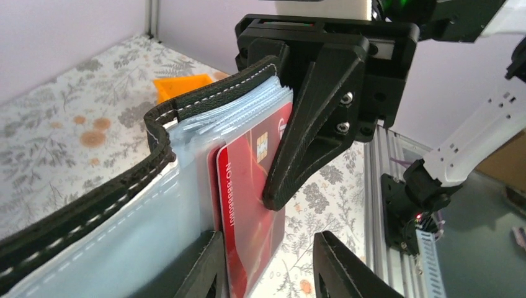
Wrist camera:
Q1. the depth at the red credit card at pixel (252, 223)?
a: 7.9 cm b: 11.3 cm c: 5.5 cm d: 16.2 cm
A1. b

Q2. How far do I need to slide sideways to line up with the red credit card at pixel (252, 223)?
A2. 0.7 cm left

